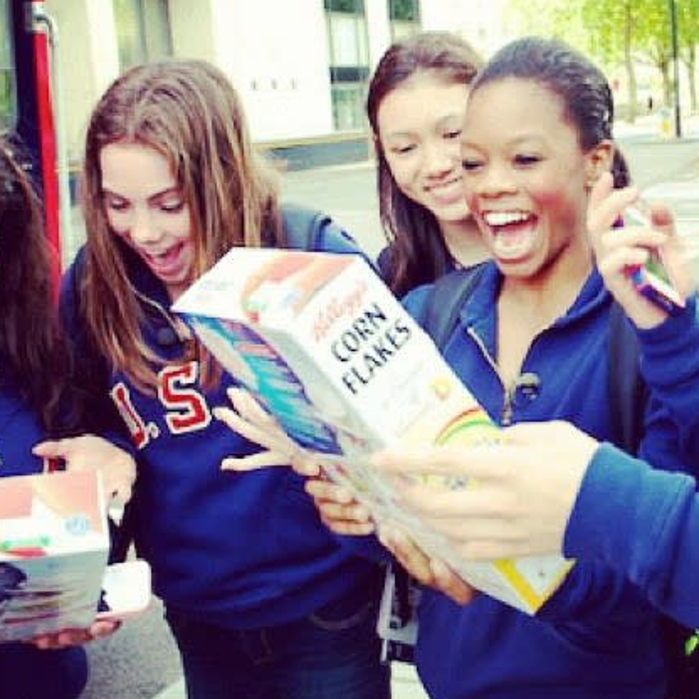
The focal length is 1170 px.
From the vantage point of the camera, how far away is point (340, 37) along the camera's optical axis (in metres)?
34.1

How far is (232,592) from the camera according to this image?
2078mm

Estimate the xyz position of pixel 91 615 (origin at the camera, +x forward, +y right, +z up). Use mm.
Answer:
(1722, -379, -391)

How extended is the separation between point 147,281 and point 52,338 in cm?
21

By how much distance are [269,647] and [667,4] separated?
39.7 metres

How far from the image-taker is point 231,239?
207cm

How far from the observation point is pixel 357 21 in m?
35.0

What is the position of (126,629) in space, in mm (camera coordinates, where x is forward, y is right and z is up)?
(4435, -843, -1059)

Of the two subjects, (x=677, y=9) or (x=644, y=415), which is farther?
(x=677, y=9)

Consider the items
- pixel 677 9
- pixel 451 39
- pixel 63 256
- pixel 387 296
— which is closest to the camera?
pixel 387 296

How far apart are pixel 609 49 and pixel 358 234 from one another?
92.5 feet

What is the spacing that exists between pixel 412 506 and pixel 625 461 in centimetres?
22

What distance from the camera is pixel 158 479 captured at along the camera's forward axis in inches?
82.7

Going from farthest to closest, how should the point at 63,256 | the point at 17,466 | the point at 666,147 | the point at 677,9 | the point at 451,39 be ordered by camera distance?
the point at 677,9 → the point at 666,147 → the point at 63,256 → the point at 451,39 → the point at 17,466

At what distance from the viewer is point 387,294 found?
1238mm

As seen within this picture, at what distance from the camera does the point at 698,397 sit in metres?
1.52

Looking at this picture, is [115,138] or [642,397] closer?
[642,397]

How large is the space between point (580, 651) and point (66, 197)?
12.0 feet

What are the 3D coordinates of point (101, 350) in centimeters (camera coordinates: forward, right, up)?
(211, -45, 0)

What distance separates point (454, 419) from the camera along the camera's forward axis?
1.22 m

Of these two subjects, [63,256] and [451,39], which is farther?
[63,256]

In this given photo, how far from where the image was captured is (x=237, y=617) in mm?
2096

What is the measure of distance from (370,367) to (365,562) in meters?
1.01
